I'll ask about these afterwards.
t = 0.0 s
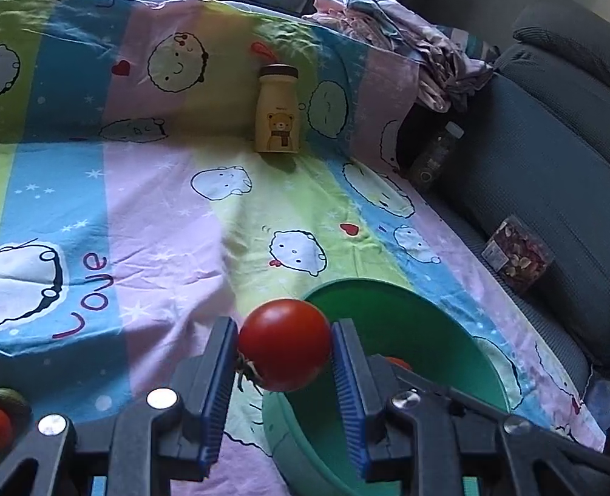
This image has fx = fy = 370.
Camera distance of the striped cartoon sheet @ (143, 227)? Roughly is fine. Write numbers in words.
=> three hundred forty-six millimetres
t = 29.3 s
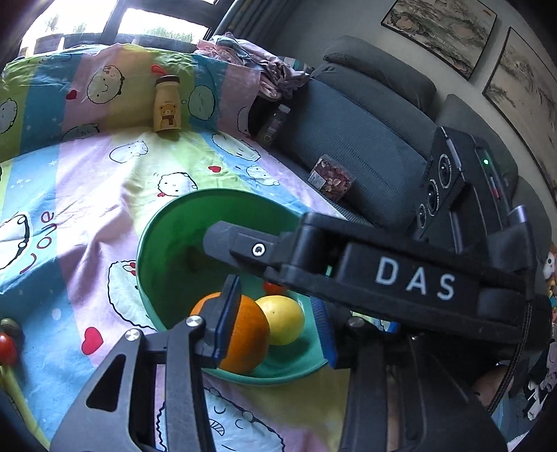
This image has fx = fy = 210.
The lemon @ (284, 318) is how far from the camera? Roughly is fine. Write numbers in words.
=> one hundred eighty-five millimetres
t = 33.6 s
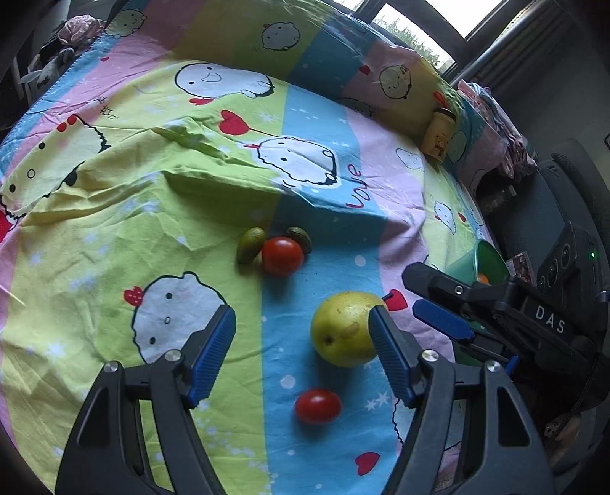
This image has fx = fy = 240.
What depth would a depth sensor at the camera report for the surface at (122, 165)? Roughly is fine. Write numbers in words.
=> one hundred forty-eight millimetres
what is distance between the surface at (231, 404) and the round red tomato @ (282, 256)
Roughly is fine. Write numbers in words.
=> one hundred fifteen millimetres
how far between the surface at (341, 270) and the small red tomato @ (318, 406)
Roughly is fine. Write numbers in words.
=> one hundred twenty-six millimetres
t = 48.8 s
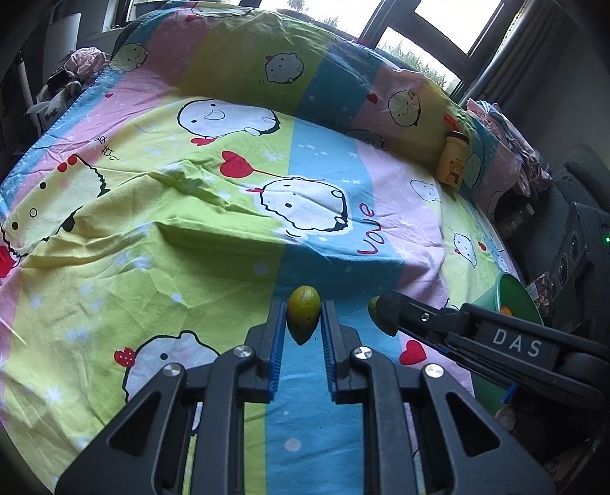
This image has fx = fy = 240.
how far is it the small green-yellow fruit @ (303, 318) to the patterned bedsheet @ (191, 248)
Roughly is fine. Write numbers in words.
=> ninety-nine millimetres
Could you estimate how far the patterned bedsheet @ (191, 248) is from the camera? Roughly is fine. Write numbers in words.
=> one hundred fifty-six millimetres
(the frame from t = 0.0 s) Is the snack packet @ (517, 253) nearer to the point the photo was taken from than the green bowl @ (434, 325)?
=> no
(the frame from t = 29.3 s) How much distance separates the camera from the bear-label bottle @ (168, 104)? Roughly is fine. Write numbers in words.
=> three hundred seventy-one millimetres
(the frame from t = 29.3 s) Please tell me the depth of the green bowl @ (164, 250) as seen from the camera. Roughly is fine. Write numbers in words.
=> one hundred ninety-nine millimetres
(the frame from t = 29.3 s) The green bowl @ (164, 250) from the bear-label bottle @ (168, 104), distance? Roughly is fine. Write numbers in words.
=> three hundred sixty-seven millimetres
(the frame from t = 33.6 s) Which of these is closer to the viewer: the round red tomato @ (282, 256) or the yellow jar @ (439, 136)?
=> the round red tomato
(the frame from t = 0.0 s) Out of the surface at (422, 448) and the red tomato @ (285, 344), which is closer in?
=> the surface at (422, 448)
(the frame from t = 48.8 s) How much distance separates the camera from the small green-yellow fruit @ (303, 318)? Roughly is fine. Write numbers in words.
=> one hundred twelve millimetres
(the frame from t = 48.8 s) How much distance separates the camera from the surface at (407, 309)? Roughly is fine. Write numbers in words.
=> one hundred eighteen millimetres
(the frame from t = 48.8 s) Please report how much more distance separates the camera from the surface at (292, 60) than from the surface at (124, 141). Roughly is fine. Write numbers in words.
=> one hundred forty millimetres
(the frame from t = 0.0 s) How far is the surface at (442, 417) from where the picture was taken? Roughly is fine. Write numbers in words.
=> seventy-two millimetres
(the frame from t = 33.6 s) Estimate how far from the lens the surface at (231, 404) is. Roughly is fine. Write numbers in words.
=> one hundred twenty-five millimetres
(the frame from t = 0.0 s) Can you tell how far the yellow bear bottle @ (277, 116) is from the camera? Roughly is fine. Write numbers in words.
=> five hundred twenty-one millimetres
